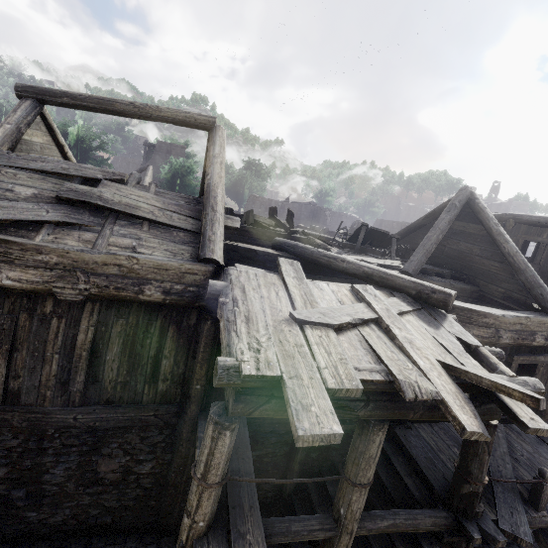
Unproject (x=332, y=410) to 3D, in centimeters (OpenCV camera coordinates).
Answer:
(63, 147, 350)

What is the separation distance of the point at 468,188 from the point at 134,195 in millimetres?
11143

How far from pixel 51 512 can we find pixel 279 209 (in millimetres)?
44169

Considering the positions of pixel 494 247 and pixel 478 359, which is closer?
pixel 478 359

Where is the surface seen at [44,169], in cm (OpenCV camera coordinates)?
(-456, -207, 618)

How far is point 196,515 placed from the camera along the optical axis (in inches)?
170

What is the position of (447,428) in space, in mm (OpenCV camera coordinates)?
(4282, 3805, 8018)

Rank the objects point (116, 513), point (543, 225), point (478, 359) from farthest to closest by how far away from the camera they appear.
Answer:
point (543, 225)
point (116, 513)
point (478, 359)

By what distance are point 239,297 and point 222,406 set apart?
159 centimetres

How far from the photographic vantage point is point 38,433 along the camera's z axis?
5746 mm

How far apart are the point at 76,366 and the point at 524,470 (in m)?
9.53

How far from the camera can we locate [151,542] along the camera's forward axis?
6.77 meters

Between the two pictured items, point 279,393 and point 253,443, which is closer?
point 279,393

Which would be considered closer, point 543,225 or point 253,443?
point 253,443

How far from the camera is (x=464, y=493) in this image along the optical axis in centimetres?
559

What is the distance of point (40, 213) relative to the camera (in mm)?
5387

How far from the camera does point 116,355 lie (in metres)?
5.80

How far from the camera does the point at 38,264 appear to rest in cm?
509

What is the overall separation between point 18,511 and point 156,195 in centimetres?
660

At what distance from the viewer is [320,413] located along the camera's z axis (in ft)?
11.2

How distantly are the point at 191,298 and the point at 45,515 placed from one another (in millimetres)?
5156

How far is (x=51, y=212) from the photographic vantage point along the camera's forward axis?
5484mm

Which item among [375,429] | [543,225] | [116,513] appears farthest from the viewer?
[543,225]
